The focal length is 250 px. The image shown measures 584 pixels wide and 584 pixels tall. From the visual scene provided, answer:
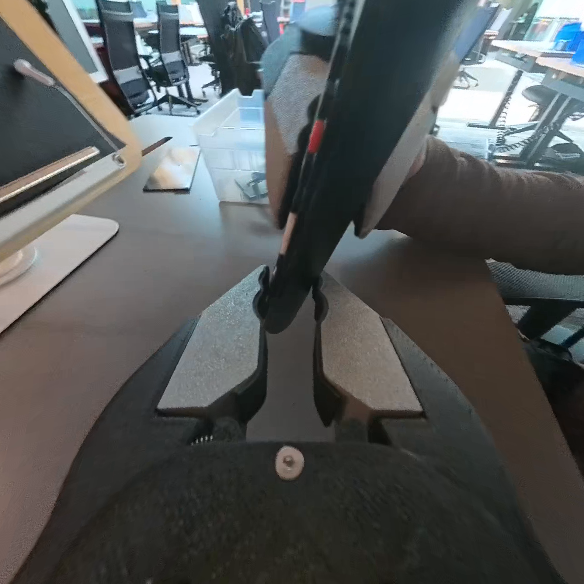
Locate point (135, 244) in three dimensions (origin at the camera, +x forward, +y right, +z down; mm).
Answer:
(305, -194, -59)

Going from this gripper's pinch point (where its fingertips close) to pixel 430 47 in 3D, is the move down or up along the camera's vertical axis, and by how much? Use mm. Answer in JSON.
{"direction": "up", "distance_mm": 36}

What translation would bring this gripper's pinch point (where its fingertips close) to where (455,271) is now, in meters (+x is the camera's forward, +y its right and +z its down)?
(0.128, 0.187, -0.009)

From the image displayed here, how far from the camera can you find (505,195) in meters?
0.235

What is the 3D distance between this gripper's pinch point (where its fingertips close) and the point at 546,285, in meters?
0.409

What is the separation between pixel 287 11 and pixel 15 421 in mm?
5821

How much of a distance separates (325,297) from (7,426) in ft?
0.787

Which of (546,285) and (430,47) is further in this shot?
(546,285)

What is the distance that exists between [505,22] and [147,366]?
6.679m

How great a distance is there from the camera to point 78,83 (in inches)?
9.91

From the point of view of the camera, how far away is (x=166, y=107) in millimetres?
3387

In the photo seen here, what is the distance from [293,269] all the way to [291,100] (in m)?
0.075

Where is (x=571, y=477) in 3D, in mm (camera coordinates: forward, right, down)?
(155, 177, 117)

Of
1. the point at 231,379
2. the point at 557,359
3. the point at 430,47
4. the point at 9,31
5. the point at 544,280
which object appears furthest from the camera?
the point at 557,359

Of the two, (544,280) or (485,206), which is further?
(544,280)

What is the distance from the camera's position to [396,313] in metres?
0.240

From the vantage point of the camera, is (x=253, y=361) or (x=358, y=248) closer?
(x=253, y=361)

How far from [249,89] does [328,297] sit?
2.076 meters

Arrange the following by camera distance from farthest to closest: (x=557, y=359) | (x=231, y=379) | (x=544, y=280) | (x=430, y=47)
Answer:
(x=557, y=359) > (x=544, y=280) > (x=231, y=379) > (x=430, y=47)

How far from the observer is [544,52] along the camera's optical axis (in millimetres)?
1933

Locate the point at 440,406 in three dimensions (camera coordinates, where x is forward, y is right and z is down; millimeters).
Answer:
(64, 39, 30)

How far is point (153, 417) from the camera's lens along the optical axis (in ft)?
0.202

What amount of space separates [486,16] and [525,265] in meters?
2.090

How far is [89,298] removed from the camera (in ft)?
0.812

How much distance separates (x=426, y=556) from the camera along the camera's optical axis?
3.9 centimetres

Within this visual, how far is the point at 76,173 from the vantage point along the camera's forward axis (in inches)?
8.54

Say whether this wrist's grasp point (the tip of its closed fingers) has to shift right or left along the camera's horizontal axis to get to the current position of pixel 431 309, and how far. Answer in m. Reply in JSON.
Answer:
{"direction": "right", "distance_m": 0.139}
